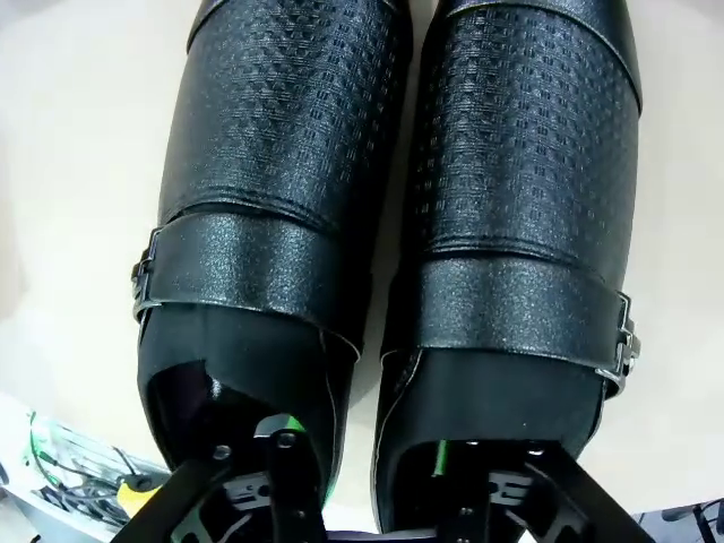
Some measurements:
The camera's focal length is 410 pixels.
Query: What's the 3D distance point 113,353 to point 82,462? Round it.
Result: That's roughly 19 in.
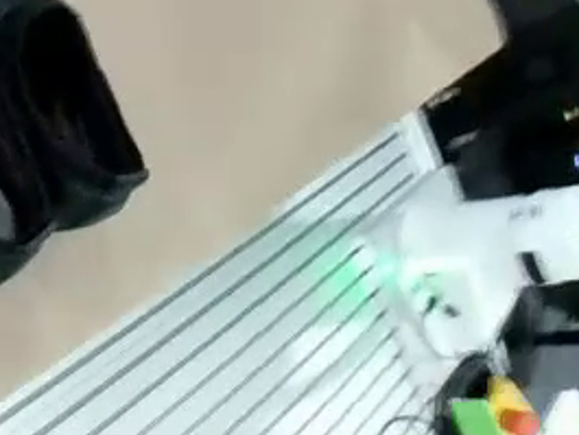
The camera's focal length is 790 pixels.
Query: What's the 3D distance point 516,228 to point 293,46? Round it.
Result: That's roughly 14 in.
